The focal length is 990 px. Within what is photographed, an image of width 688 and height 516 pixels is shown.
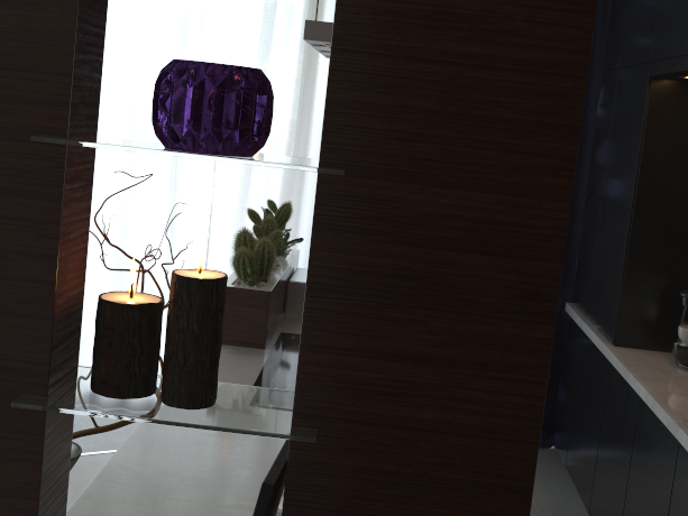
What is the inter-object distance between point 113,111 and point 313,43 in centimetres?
228

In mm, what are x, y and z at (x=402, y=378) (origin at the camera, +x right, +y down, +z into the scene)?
(64, 132, 1096)

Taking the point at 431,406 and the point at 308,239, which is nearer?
the point at 431,406

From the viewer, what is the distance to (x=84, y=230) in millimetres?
1182

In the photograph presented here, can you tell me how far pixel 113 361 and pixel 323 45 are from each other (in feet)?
7.15

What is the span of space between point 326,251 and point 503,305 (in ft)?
0.66

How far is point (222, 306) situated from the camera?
1133mm

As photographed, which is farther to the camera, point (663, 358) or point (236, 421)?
point (663, 358)

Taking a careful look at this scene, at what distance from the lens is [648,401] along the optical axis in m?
3.38

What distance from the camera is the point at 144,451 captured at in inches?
92.8

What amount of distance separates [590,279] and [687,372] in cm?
94

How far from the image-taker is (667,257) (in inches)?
158

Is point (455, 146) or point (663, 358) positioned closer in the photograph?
point (455, 146)

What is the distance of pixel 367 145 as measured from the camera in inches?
41.8

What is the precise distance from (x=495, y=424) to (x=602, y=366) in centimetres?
327

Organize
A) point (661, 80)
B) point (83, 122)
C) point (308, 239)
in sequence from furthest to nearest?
point (308, 239)
point (661, 80)
point (83, 122)

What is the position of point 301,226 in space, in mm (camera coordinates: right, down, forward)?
(-221, -167, 5145)

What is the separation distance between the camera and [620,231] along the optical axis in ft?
13.6

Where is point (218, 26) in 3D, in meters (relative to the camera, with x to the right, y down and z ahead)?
(-0.64, -1.18, 4.99)

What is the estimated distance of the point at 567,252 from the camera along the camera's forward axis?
503 cm

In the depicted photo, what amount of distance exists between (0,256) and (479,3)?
59 centimetres

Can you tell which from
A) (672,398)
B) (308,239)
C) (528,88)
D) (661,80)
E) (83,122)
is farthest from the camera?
(308,239)

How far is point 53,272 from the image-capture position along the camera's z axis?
1.10m
